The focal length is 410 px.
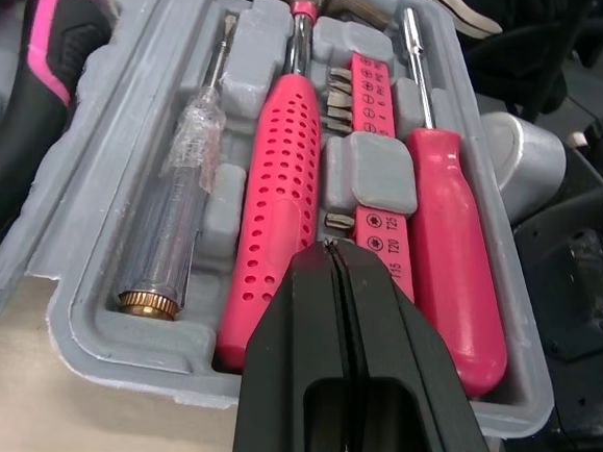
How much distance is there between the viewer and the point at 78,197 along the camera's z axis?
9.7 cm

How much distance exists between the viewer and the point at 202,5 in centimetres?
14.4

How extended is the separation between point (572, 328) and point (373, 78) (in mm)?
112

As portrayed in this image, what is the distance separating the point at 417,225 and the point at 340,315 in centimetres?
6.9

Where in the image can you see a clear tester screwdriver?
(175,231)

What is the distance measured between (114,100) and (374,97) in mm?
89

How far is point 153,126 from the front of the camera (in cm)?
11.4

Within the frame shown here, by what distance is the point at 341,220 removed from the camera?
122mm

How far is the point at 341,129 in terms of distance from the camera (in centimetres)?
14.5

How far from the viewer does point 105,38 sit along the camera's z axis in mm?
126

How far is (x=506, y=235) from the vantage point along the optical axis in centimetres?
12.7

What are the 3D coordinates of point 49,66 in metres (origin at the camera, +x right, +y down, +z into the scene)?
(-0.069, -0.044, 0.108)

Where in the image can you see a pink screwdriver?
(450, 241)

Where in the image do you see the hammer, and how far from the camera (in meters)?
(279, 189), 0.114 meters

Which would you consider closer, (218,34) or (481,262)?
(481,262)

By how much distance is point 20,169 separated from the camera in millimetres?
96

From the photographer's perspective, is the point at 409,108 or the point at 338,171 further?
the point at 409,108

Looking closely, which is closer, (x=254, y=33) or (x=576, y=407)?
(x=576, y=407)

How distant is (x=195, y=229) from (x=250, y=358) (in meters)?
0.056

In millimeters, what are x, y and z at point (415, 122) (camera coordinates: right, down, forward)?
(43, -39, 153)
